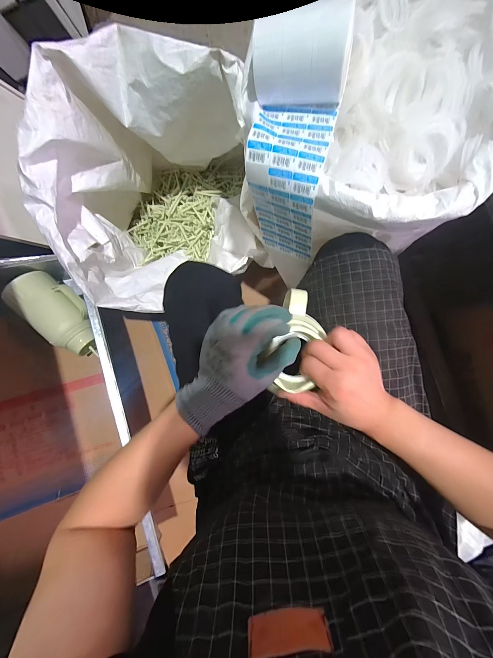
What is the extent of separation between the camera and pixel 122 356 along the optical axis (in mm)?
900

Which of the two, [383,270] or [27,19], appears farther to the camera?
[27,19]

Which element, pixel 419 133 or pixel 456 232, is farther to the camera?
pixel 456 232

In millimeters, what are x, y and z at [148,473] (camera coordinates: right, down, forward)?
(-115, 170, 300)

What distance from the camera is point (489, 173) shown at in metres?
0.32

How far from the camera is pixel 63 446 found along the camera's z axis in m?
0.80

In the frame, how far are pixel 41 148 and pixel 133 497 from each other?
0.73m

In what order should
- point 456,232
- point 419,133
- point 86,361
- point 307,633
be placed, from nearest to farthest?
point 307,633, point 419,133, point 456,232, point 86,361

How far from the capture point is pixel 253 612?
185 millimetres

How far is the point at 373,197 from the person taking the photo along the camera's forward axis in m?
0.33

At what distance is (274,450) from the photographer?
371 millimetres

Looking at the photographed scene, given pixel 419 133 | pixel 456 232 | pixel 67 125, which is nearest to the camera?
pixel 419 133

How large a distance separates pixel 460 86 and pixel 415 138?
0.07 meters

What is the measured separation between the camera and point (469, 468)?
0.900 feet

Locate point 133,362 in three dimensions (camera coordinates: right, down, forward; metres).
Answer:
(-0.411, 0.123, 0.929)

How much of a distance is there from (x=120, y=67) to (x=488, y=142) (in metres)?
0.74

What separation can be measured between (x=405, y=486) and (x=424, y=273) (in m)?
0.75

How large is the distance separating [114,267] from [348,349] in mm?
773

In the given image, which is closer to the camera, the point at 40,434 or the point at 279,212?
the point at 279,212

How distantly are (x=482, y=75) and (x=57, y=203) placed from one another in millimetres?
812

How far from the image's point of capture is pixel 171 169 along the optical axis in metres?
1.00

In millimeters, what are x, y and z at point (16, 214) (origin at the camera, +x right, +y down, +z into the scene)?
(-679, -337, 751)

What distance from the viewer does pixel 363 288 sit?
371 millimetres
